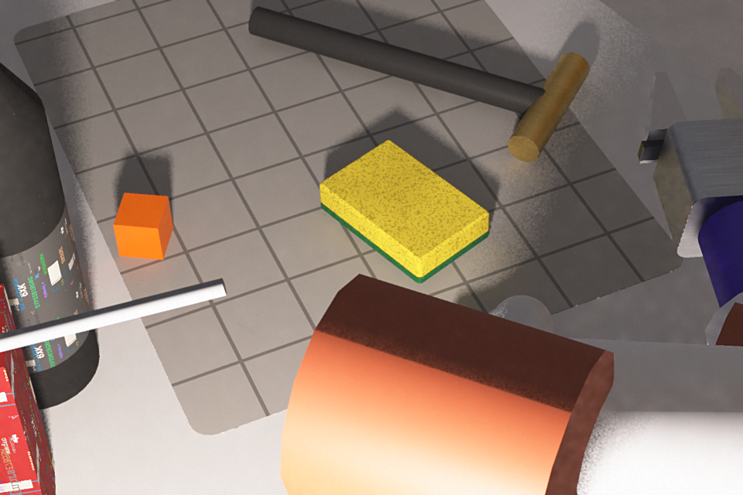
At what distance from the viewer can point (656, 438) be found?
0.777 meters

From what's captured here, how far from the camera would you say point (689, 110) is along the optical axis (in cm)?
138.5

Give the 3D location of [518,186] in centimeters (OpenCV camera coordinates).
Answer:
(11.5, -4.7, 132.9)

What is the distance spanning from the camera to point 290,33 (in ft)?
4.712

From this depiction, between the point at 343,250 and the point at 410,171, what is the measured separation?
3.20 inches

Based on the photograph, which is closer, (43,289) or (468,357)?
(468,357)

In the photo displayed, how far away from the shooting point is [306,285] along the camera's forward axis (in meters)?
1.264

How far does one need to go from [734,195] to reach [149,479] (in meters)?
0.436

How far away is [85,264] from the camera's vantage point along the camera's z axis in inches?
50.70

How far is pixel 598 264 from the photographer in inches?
50.01

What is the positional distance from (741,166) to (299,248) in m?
0.401

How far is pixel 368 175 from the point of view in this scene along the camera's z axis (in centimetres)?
130.5

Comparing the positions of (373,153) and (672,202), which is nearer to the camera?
(672,202)

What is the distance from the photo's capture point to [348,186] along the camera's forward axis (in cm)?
129.8

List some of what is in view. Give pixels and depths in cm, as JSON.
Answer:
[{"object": "sponge", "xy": [404, 211], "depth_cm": 127.7}, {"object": "cube", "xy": [143, 226], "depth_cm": 126.5}]

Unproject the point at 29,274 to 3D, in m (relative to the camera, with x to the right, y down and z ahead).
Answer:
(-0.220, 0.018, 1.100)

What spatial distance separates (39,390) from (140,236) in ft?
0.503
